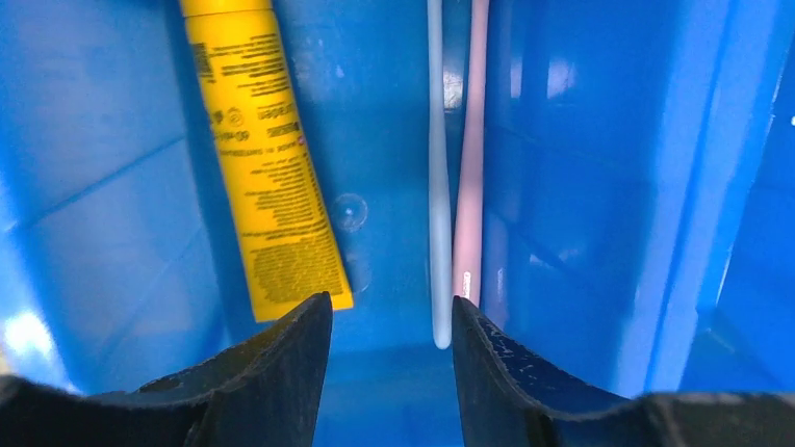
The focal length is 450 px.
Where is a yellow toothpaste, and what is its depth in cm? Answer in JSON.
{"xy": [291, 260], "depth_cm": 19.2}
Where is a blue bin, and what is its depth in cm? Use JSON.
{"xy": [668, 233], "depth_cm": 10.8}
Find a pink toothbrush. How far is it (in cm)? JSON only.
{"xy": [469, 210], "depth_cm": 20.6}
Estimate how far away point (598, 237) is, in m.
0.13
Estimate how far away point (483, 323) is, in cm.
11.4
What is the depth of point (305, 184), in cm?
17.5
